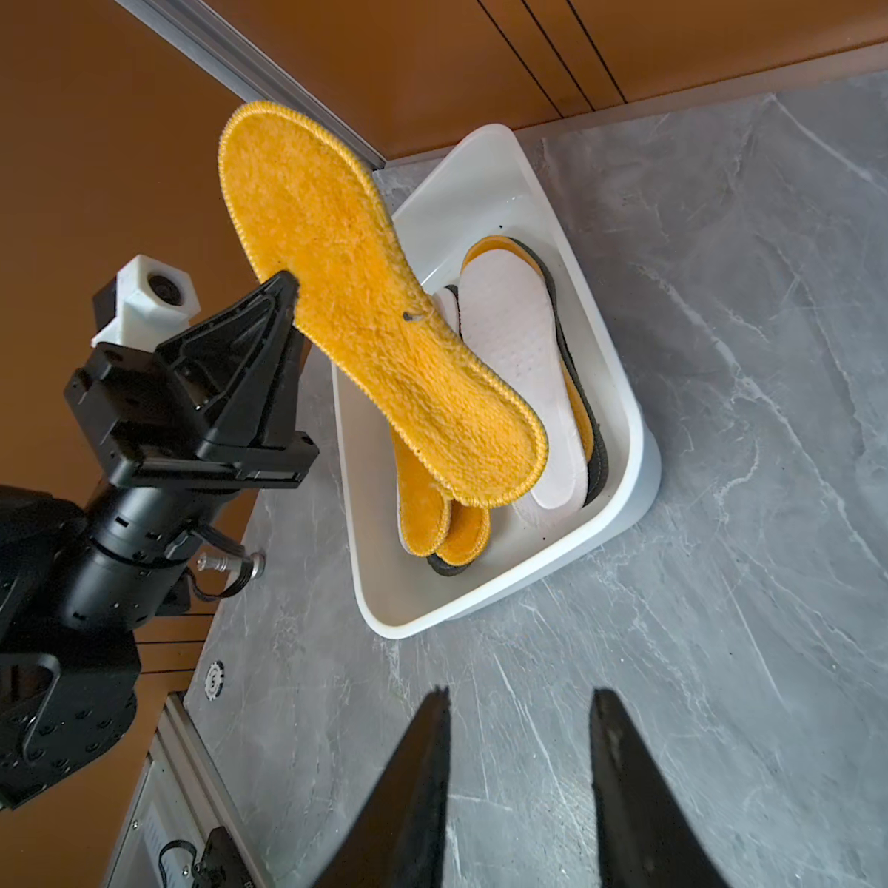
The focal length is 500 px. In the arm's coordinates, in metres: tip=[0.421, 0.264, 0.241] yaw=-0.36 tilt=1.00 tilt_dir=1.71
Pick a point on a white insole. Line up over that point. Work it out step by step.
White insole: pixel (507, 312)
Going straight down, the gripper lands at: (775, 670)
Error right in the picture ≈ -0.150 m
Error up in the picture ≈ 0.242 m
Picture right, in the arm's axes = (cos(yaw), sin(yaw)) = (cos(-0.36), sin(-0.36)) = (0.936, -0.352)
Picture up, in the arm's axes = (-sin(yaw), cos(yaw)) = (0.352, 0.936)
Move = error right × picture right + error up × picture up = -0.150 × (0.936, -0.352) + 0.242 × (0.352, 0.936) = (-0.055, 0.279) m
New position = tip + move = (0.421, 0.264) + (-0.055, 0.279) = (0.366, 0.543) m
Length of the move = √((-0.055)² + 0.279²) = 0.284 m
Already lined up (within 0.02 m)? 0.284 ≥ 0.02, so no
